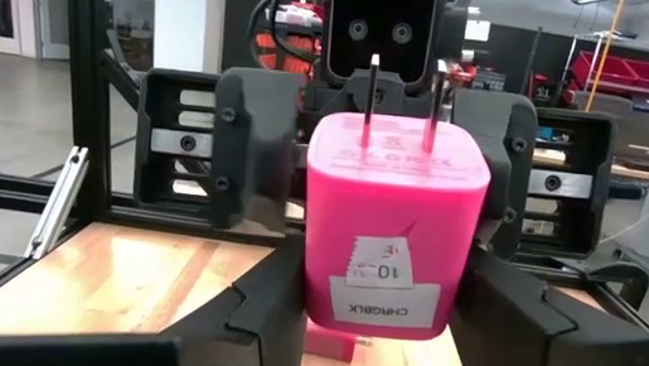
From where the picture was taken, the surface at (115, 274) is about 18 in away.
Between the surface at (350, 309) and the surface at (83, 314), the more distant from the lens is the surface at (83, 314).
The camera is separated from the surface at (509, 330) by 3 in.
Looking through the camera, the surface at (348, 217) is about 3 in away.
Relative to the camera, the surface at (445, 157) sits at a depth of 3 in.
